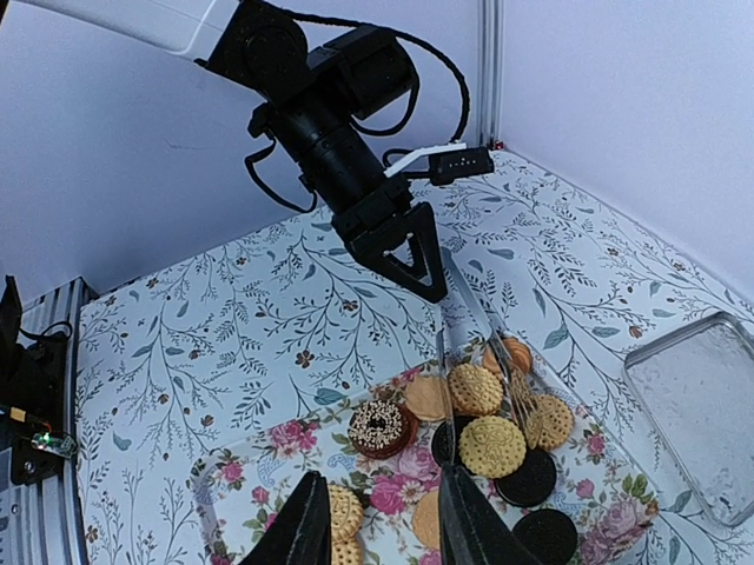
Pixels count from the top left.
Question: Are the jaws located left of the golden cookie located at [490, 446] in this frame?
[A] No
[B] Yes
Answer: B

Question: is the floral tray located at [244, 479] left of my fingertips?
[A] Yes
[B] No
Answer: A

